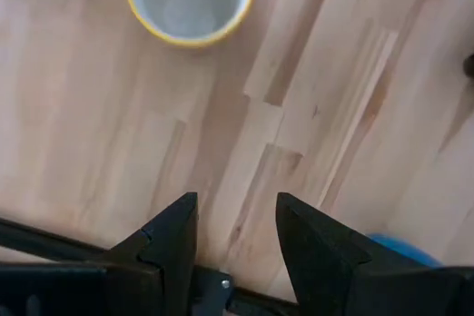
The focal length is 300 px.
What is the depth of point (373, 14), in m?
0.298
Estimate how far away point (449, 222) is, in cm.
35.6
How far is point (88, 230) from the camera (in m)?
0.339
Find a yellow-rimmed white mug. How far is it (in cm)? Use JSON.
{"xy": [191, 16], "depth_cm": 29.1}
